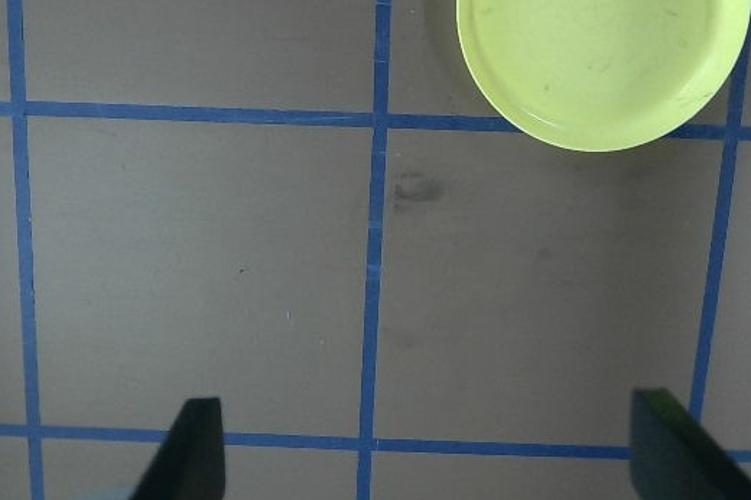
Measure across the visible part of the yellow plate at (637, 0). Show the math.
True size ≈ 18.4 cm
Opposite edges: (458, 0), (750, 0)
Size in the image = 750 - 458 = 292 px
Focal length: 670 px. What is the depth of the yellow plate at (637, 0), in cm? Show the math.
Distance = focal length × true size / size in the image = 670 × 18.4 / 292 = 42.2 cm
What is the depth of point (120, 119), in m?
0.453
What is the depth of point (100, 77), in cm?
44.8
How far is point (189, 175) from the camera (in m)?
0.459
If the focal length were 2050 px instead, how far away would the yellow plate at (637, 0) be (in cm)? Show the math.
Distance = focal length × true size / size in the image = 2050 × 18.4 / 292 = 129.2 cm
